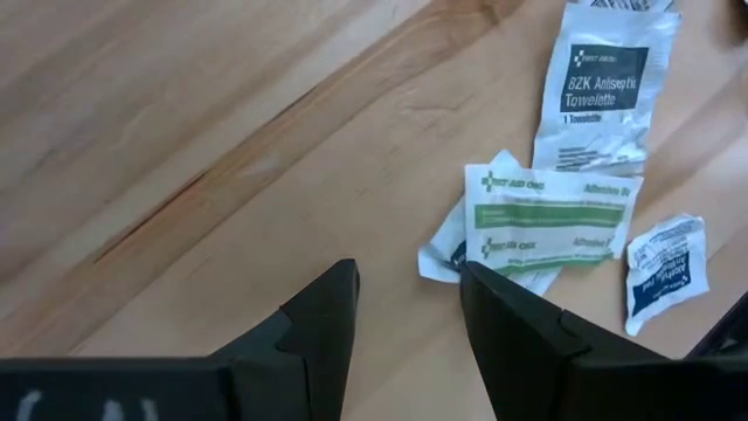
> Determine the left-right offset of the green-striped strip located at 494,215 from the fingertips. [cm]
2.6 to the right
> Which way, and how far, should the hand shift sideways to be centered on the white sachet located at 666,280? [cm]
12.1 to the right
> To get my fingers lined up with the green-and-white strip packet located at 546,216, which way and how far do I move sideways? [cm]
4.5 to the right
